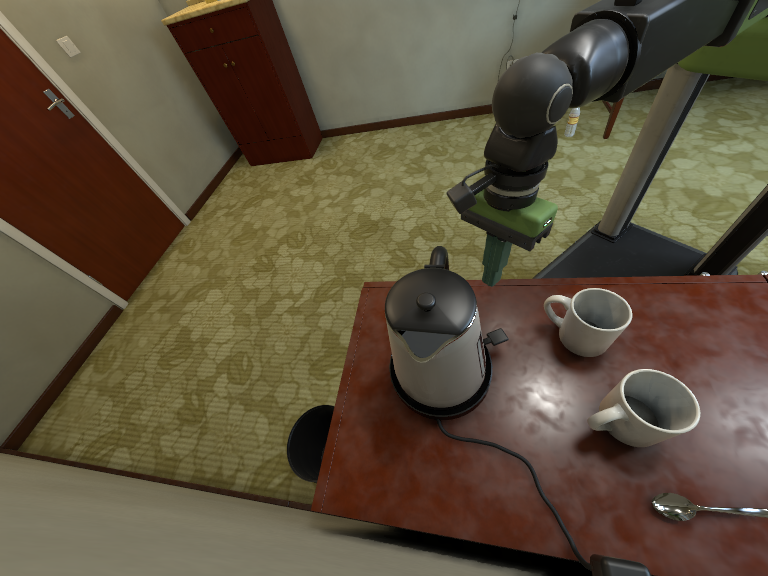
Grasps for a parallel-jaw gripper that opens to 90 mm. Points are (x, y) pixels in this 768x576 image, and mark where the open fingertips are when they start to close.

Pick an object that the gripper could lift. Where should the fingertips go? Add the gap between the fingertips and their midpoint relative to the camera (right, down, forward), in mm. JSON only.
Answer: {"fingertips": [[699, 496], [712, 521]], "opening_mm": 26, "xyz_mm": [400, 275, 380]}

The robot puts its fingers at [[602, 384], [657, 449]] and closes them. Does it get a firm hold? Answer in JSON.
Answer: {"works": true}

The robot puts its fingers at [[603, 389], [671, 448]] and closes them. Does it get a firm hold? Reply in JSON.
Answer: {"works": true}

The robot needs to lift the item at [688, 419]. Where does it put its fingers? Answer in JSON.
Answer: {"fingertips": [[605, 389], [682, 442]]}

